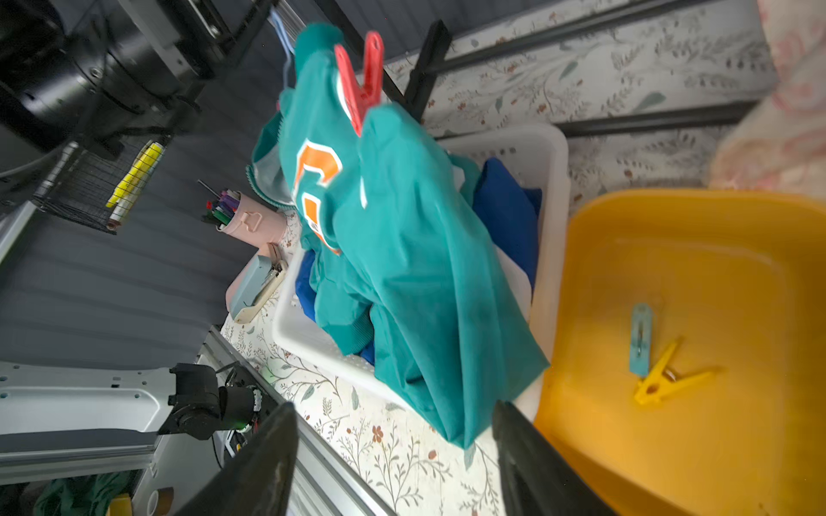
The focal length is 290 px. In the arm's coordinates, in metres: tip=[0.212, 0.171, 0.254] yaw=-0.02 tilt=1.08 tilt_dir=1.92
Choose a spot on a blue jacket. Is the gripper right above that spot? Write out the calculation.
Blue jacket: pixel (505, 215)
Going straight down, the gripper lands at: (548, 423)
Offset right in the image ≈ 0.020 m (measured parallel to the ground, though from here the point appears left of the landing spot)
Offset up in the image ≈ 0.142 m
Image right, in the arm's axes = (cos(yaw), sin(yaw)) = (cos(-0.02), sin(-0.02)) = (1.000, -0.020)
Image up, in the arm's axes = (-sin(yaw), cos(yaw)) = (0.020, 1.000)
Move = offset right · image right + offset up · image up = 0.020 · (1.000, -0.020) + 0.142 · (0.020, 1.000) = (0.023, 0.142) m
Goal = tip + move = (0.212, 0.171) + (0.023, 0.142) = (0.235, 0.313) m
Length of the move = √(0.023² + 0.142²) = 0.144 m
Lined up (within 0.02 m)? 0.144 ≥ 0.02, so no
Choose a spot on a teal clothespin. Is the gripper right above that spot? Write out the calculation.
Teal clothespin: pixel (640, 339)
Going straight down, the gripper lands at: (548, 423)
Offset right in the image ≈ 0.089 m
Offset up in the image ≈ 0.059 m
Image right, in the arm's axes = (cos(yaw), sin(yaw)) = (cos(-0.02), sin(-0.02)) = (1.000, -0.020)
Image up, in the arm's axes = (-sin(yaw), cos(yaw)) = (0.020, 1.000)
Move = offset right · image right + offset up · image up = 0.089 · (1.000, -0.020) + 0.059 · (0.020, 1.000) = (0.090, 0.057) m
Goal = tip + move = (0.212, 0.171) + (0.090, 0.057) = (0.302, 0.228) m
Length of the move = √(0.090² + 0.057²) = 0.107 m
Lined up (within 0.02 m)? 0.107 ≥ 0.02, so no
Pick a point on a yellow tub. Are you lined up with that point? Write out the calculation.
Yellow tub: pixel (670, 246)
Going straight down, the gripper lands at: (548, 423)
Offset right in the image ≈ 0.134 m
Offset up in the image ≈ 0.133 m
Image right, in the arm's axes = (cos(yaw), sin(yaw)) = (cos(-0.02), sin(-0.02)) = (1.000, -0.020)
Image up, in the arm's axes = (-sin(yaw), cos(yaw)) = (0.020, 1.000)
Move = offset right · image right + offset up · image up = 0.134 · (1.000, -0.020) + 0.133 · (0.020, 1.000) = (0.137, 0.130) m
Goal = tip + move = (0.212, 0.171) + (0.137, 0.130) = (0.349, 0.301) m
Length of the move = √(0.137² + 0.130²) = 0.189 m
Lined up (within 0.02 m)? 0.189 ≥ 0.02, so no
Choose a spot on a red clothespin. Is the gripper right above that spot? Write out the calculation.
Red clothespin: pixel (359, 99)
Going straight down, the gripper lands at: (548, 423)
Offset right in the image ≈ -0.026 m
Offset up in the image ≈ 0.163 m
Image right, in the arm's axes = (cos(yaw), sin(yaw)) = (cos(-0.02), sin(-0.02)) = (1.000, -0.020)
Image up, in the arm's axes = (-sin(yaw), cos(yaw)) = (0.020, 1.000)
Move = offset right · image right + offset up · image up = -0.026 · (1.000, -0.020) + 0.163 · (0.020, 1.000) = (-0.023, 0.164) m
Goal = tip + move = (0.212, 0.171) + (-0.023, 0.164) = (0.189, 0.335) m
Length of the move = √((-0.023)² + 0.164²) = 0.166 m
Lined up (within 0.02 m)? 0.166 ≥ 0.02, so no
